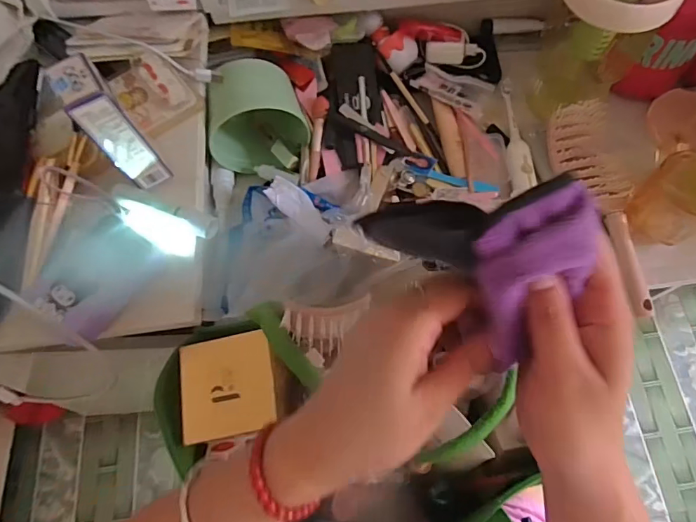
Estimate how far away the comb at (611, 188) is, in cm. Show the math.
Endpoints: (567, 105), (645, 318)
Actual size ≈ 24.5 cm
Size in pixels = sqrt((645 - 567)^2 + (318 - 105)^2) = 227 px
Focal length ≈ 460 px
Depth = focal length * actual size / size in pixels = 460 * 24.5 / 227 = 49.6 cm
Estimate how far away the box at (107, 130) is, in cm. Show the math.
Endpoints: (59, 61), (151, 189)
Actual size ≈ 12.7 cm
Size in pixels = sqrt((151 - 59)^2 + (189 - 61)^2) = 158 px
Depth = focal length * actual size / size in pixels = 460 * 12.7 / 158 = 37.0 cm
